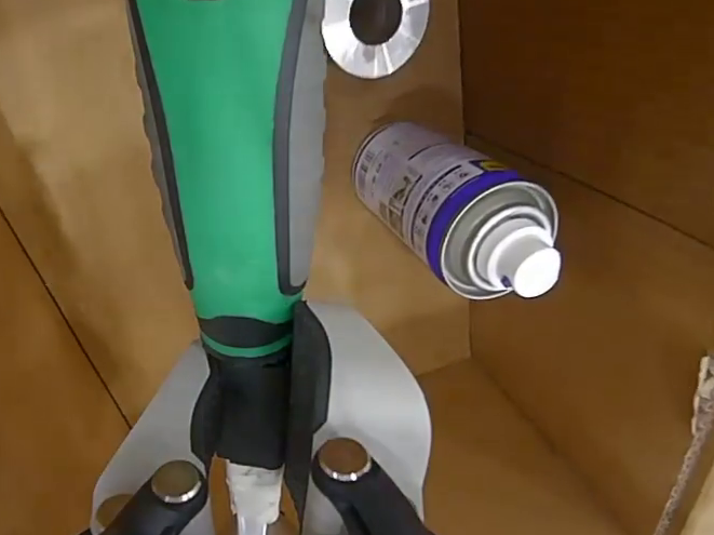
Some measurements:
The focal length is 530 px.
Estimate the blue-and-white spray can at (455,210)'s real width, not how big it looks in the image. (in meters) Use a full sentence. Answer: For the blue-and-white spray can at (455,210), the width is 0.045 m.
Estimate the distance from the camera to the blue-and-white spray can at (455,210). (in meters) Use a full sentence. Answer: The blue-and-white spray can at (455,210) lies at roughly 0.176 m from the camera.
